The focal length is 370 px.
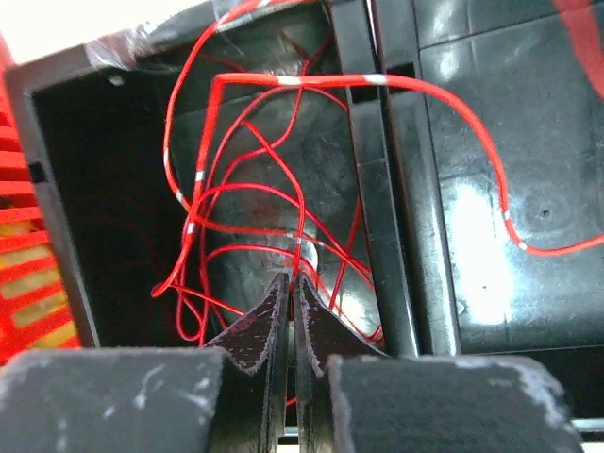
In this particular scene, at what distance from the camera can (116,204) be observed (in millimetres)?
151

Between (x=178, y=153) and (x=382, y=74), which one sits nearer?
(x=382, y=74)

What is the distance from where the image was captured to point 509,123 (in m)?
0.158

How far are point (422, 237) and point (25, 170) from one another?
202 millimetres

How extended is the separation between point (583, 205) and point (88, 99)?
0.202m

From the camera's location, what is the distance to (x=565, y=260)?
16.2 cm

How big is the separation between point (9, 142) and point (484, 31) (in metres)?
0.232

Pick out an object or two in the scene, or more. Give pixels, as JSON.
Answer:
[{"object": "red cables", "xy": [296, 190]}]

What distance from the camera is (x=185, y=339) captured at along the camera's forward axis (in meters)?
0.178

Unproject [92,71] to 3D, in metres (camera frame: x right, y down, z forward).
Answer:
(-0.066, -0.050, 0.116)

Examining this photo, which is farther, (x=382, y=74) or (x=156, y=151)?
(x=156, y=151)

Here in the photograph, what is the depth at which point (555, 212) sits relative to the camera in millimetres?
159

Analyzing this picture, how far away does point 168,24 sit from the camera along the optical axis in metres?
0.107

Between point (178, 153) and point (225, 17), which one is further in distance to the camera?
point (178, 153)

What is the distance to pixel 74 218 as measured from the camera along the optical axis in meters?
0.131

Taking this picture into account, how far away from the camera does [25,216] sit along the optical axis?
182mm

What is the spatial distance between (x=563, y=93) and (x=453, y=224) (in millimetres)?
69

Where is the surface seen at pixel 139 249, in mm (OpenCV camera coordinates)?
(-71, 9, 160)
